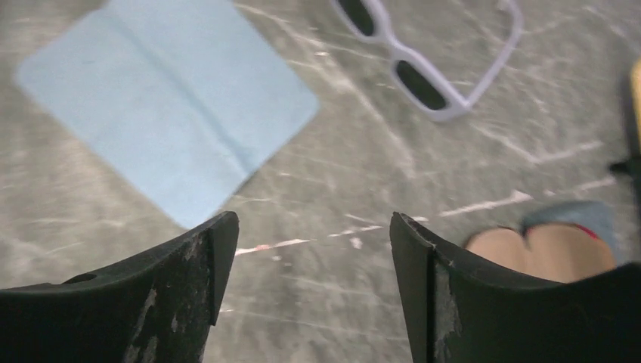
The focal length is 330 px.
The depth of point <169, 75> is 215mm.
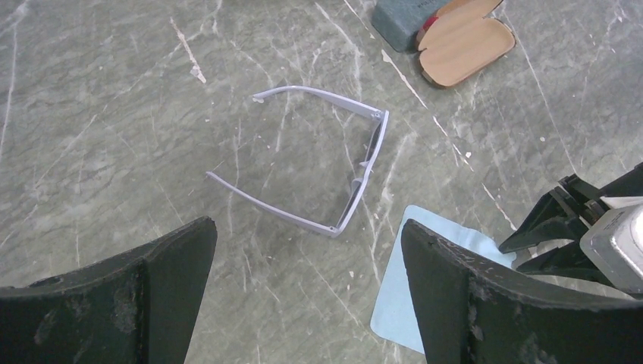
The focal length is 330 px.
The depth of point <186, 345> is 117mm.
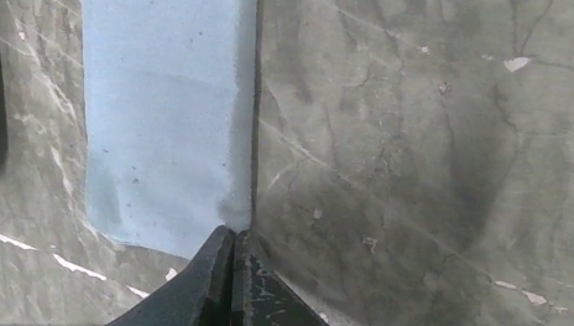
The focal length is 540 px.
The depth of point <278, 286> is 98mm.
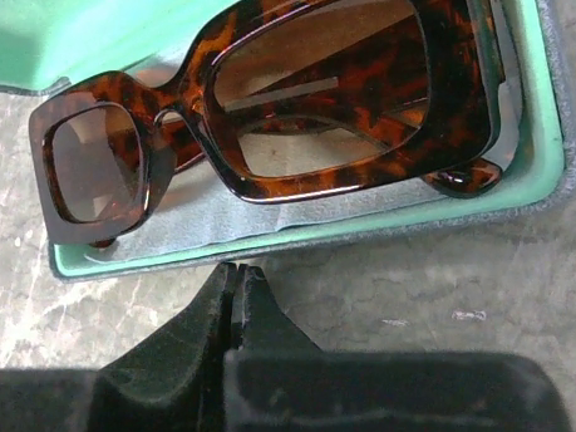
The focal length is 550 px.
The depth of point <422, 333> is 126mm.
